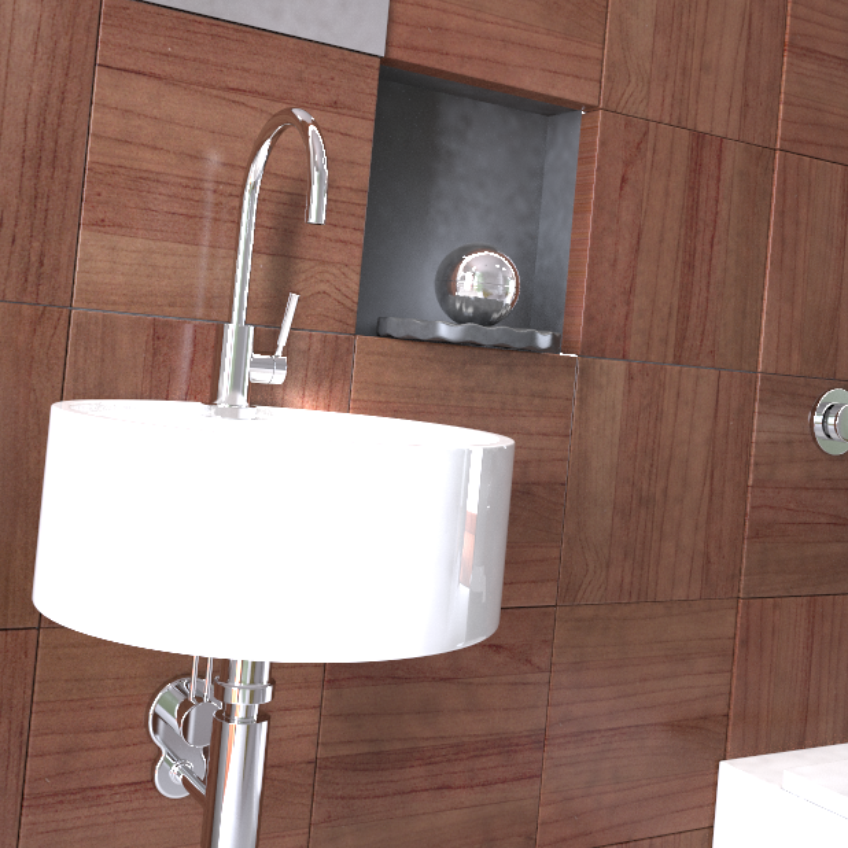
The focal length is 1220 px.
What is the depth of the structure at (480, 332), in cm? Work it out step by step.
Edges: (376, 326), (560, 341)
Physical size ~ 22.2 cm
Apparent size = sqrt((560 - 376)**2 + (341 - 326)**2) = 185 px
Distance from the camera = focal length * physical size / apparent size = 1220 * 22.2 / 185 = 146.4 cm
